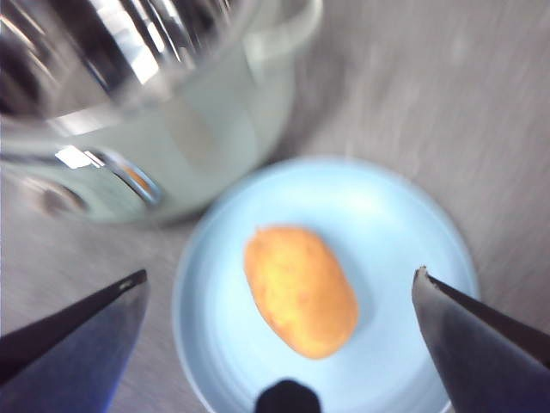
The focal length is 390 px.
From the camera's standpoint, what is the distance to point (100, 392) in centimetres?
10.1

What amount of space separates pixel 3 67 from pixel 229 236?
209 millimetres

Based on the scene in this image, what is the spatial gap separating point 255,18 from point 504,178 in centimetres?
22.1

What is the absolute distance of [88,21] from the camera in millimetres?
324

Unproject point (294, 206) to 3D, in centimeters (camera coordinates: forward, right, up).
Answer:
(31.4, 1.0, -0.1)

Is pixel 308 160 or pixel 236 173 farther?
pixel 308 160

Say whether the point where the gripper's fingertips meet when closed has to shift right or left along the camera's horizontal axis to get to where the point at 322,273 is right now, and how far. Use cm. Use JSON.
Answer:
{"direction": "right", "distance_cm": 2.5}

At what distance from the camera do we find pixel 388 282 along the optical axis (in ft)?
0.911

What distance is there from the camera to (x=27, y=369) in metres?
0.075

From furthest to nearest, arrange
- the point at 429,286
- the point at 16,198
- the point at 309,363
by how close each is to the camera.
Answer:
the point at 16,198, the point at 309,363, the point at 429,286

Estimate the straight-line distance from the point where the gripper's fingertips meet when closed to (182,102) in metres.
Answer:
0.134

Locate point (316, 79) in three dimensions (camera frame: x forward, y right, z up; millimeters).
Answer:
(380, 34, 123)

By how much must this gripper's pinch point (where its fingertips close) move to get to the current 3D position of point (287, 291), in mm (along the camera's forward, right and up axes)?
(97, 3, -25)

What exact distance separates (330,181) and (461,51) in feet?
0.622

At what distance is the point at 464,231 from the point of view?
0.290 metres

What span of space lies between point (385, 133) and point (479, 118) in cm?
7.8

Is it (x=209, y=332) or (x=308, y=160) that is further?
(x=308, y=160)

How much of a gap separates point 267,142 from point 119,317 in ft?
0.699

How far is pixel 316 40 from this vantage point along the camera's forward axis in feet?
1.323

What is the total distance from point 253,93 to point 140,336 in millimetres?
196

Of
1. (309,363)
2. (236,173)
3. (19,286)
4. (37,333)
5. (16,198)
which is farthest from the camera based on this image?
(16,198)

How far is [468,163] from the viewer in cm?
31.4

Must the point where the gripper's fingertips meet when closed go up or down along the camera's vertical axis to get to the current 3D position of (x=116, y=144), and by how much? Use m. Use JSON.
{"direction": "up", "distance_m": 0.061}

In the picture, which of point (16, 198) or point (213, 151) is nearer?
point (213, 151)

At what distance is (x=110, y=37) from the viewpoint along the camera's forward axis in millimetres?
334

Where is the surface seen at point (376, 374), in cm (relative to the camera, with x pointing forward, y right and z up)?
(25.3, 6.1, -11.0)

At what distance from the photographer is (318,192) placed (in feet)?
1.029
